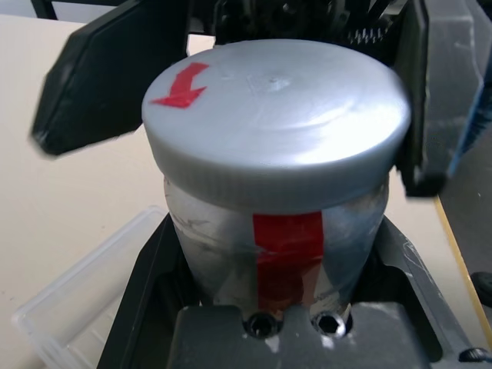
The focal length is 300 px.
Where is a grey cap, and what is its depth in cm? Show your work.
Pixel: (294, 127)
Opposite edges: (144, 126), (407, 126)
Size in the image = 407 - 144 = 263 px
Actual size ≈ 5.3 cm
Depth = focal length · actual size / size in the image = 300 · 5.3 / 263 = 6.0 cm
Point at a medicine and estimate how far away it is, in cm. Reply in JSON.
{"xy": [275, 136], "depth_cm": 5.6}
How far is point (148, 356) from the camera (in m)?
0.068
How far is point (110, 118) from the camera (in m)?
0.097
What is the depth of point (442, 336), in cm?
6.3
